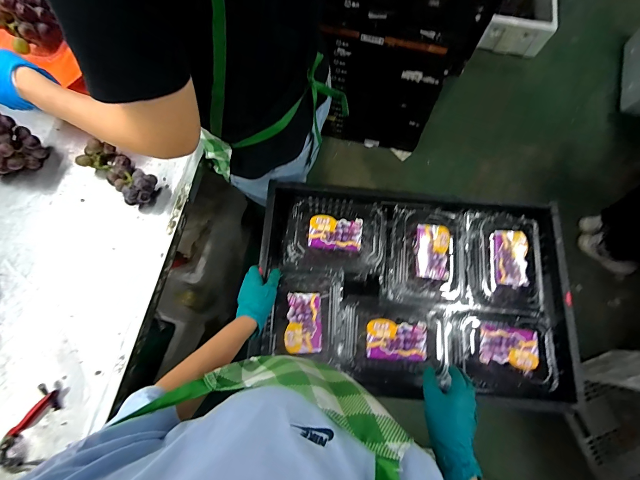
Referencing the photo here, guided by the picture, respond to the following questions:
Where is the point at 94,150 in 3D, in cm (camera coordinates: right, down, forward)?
(-48.5, -19.3, 68.3)

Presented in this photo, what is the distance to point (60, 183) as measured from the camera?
2.325 ft

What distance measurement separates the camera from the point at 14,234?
0.682 m

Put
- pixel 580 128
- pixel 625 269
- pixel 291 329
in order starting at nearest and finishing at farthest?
pixel 291 329 → pixel 625 269 → pixel 580 128

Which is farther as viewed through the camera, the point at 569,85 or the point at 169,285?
the point at 569,85

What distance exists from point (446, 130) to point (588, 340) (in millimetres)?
1271

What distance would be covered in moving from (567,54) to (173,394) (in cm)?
273.8

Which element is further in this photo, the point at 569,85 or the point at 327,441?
the point at 569,85

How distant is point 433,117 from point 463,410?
1616 mm

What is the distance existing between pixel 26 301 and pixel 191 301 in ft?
1.595

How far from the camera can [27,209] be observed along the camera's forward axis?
69.6 centimetres

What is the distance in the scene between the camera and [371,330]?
595 mm

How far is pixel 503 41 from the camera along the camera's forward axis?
2013 millimetres

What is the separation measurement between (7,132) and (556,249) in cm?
114.7

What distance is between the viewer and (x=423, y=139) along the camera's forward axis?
1.741 meters

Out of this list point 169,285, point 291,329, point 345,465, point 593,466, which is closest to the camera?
point 345,465

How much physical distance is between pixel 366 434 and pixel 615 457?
210.4 centimetres

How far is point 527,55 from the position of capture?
206.6 cm

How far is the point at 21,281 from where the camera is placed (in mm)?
656

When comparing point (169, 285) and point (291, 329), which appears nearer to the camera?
point (291, 329)

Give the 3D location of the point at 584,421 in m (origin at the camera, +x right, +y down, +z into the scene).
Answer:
(1.197, 0.818, 1.439)

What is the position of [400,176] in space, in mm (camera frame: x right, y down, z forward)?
(461, -363, 1832)

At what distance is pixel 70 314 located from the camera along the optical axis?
62.8 cm
